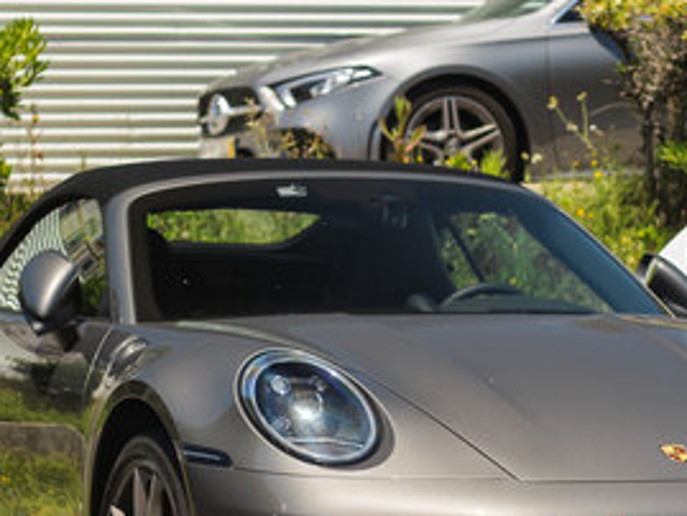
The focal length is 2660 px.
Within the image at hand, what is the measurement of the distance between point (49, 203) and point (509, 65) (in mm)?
8032

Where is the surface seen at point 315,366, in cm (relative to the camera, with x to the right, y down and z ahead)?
(-6, 25, 607)

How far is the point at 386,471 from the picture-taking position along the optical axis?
580 centimetres

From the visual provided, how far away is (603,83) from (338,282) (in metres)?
8.86

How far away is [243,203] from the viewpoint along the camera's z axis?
7117 millimetres

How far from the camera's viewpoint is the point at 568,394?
611 centimetres

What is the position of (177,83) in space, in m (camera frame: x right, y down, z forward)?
(-1.18, -1.24, 19.09)

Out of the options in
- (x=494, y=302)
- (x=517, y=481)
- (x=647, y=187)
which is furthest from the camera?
(x=647, y=187)

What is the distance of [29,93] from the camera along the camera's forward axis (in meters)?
18.7

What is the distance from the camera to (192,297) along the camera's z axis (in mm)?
6914

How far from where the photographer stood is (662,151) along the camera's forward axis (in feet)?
44.9

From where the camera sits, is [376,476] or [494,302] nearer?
[376,476]

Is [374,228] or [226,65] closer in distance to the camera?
[374,228]

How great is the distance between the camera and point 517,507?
5.72 meters

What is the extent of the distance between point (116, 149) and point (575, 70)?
435cm

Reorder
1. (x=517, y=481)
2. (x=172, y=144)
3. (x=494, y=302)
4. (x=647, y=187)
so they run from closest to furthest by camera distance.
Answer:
(x=517, y=481) < (x=494, y=302) < (x=647, y=187) < (x=172, y=144)

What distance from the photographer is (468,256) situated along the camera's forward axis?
23.6 feet

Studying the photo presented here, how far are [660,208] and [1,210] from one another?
379cm

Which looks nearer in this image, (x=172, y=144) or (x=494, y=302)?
(x=494, y=302)

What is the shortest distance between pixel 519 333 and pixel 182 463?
957 millimetres

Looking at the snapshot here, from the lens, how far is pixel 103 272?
706cm

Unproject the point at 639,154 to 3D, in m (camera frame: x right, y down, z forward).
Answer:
(1.68, -0.59, 15.00)

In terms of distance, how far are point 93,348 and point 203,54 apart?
12528 mm
